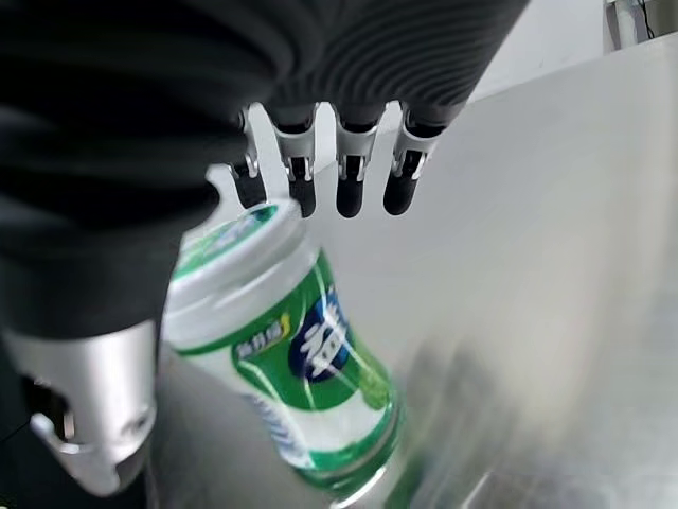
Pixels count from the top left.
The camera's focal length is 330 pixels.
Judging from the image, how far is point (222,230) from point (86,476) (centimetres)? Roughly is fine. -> 6 centimetres
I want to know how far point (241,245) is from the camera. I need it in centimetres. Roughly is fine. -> 9 centimetres
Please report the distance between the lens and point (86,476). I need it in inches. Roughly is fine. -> 3 inches
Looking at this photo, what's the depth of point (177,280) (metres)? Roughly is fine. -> 0.08 metres
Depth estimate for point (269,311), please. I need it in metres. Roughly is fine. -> 0.09 metres
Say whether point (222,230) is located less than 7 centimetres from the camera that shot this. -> no
